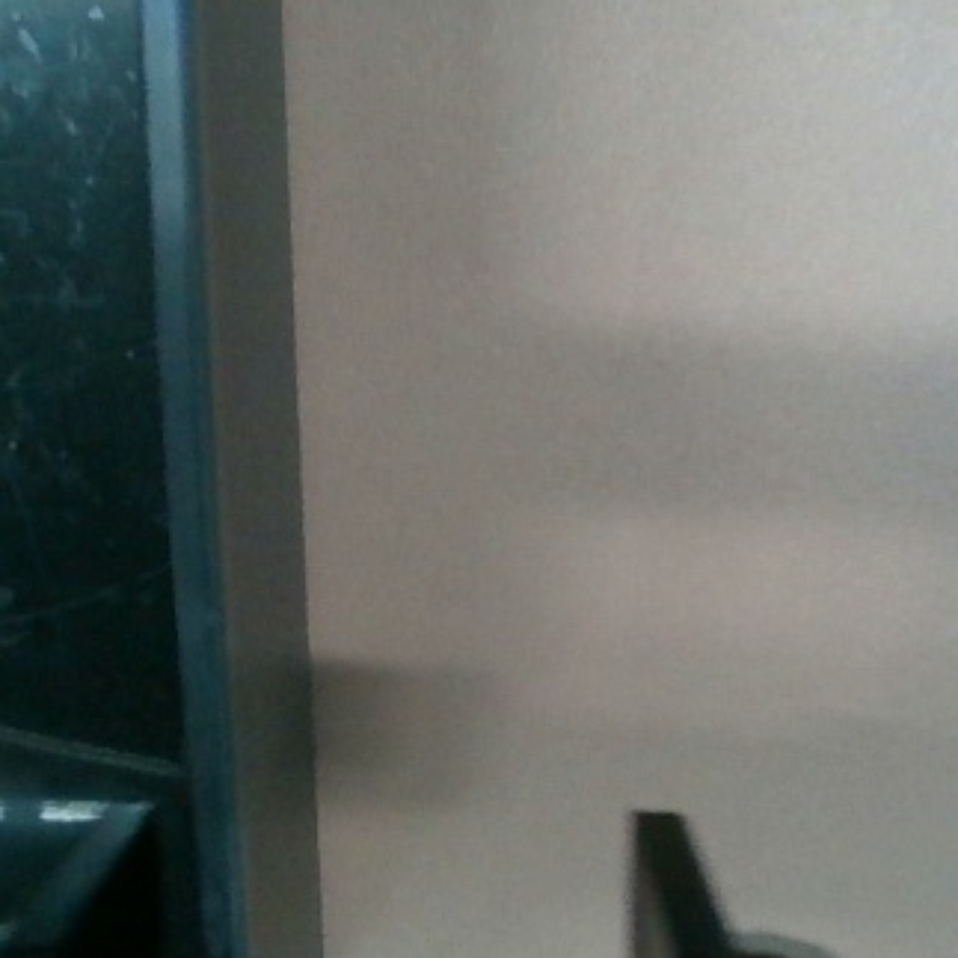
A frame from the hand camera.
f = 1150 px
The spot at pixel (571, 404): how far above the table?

Approximately 0 mm

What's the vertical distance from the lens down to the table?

Approximately 189 mm

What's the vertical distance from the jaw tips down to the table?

Approximately 46 mm

